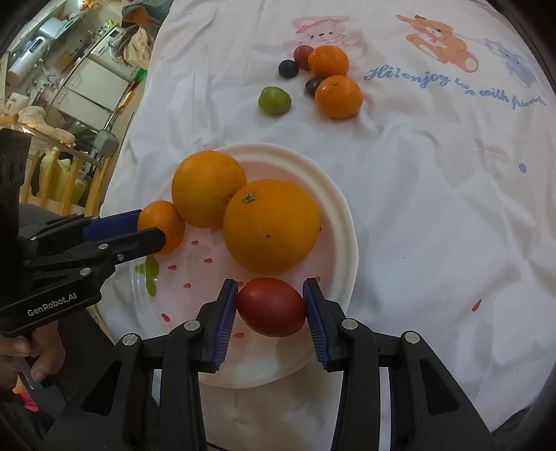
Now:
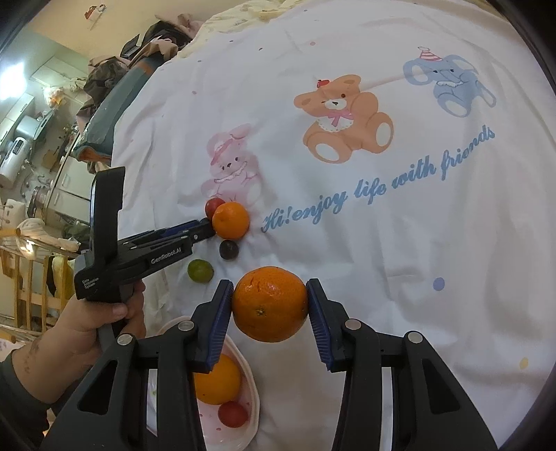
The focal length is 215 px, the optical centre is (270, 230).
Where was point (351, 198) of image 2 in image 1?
[453, 82]
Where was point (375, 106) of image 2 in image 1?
[464, 47]
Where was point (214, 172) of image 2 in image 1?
[300, 38]
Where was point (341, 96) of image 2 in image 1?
[437, 30]
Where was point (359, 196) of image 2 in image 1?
[457, 86]
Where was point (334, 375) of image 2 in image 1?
[450, 229]
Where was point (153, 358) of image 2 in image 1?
on the gripper
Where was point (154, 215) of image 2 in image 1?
[208, 63]
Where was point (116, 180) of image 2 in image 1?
moved
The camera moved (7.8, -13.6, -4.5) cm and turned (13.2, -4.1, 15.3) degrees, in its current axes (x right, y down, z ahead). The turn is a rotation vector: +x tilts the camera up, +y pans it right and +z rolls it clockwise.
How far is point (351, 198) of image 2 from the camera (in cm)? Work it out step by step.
Match in image 1: (453, 82)
Lens distortion: too large to triangulate
Estimated depth ≈ 18.6 cm
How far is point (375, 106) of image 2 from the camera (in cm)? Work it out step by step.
Match in image 1: (464, 47)
Lens distortion: too large to triangulate
Estimated depth ≈ 18.8 cm
